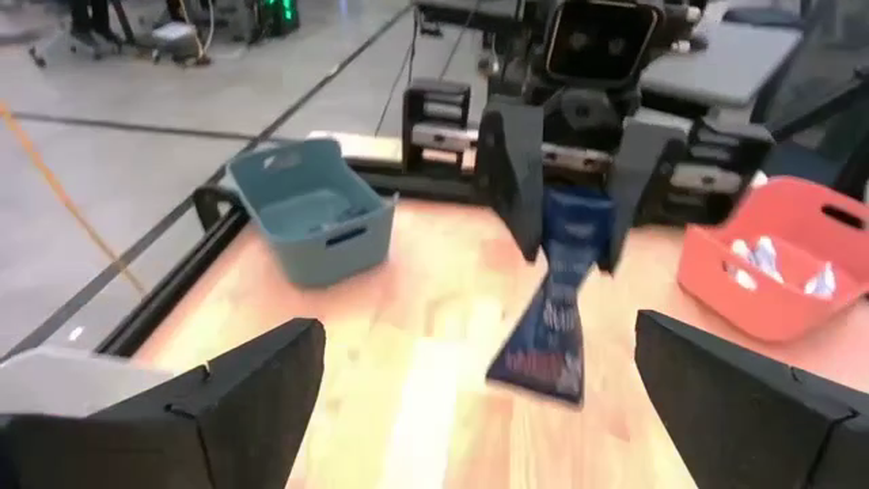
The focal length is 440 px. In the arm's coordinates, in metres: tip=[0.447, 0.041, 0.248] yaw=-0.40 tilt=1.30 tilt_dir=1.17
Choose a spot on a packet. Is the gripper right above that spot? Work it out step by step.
Packet: at (551, 306)
Where the gripper would land: below the image
Error right in the image: about 0.035 m
Error up in the image: about 0.053 m
Image right, in the arm's axes = (cos(yaw), sin(yaw)) = (cos(-0.40), sin(-0.40)) = (0.921, -0.389)
Image up, in the arm's axes = (-sin(yaw), cos(yaw)) = (0.389, 0.921)
Move = error right * image right + error up * image up = 0.035 * (0.921, -0.389) + 0.053 * (0.389, 0.921) = (0.053, 0.035) m
New position = tip + move = (0.447, 0.041) + (0.053, 0.035) = (0.500, 0.076) m
Length of the move = sqrt(0.053^2 + 0.035^2) = 0.064 m
Lined up (within 0.02 m)? 0.064 >= 0.02, so no
